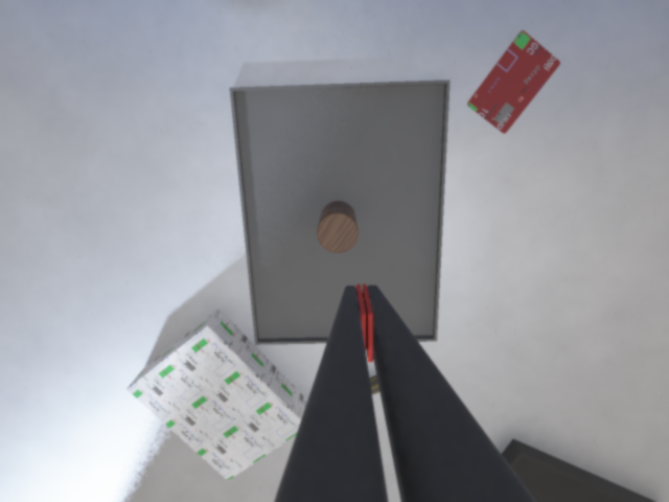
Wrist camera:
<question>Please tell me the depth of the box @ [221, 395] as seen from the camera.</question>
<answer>0.475 m</answer>
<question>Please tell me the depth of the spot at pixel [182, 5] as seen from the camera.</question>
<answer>0.396 m</answer>
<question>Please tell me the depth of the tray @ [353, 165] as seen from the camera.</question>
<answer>0.436 m</answer>
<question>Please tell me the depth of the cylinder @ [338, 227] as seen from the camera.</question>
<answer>0.385 m</answer>
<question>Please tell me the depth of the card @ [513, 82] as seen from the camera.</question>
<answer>0.411 m</answer>
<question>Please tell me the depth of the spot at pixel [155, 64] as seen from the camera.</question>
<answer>0.413 m</answer>
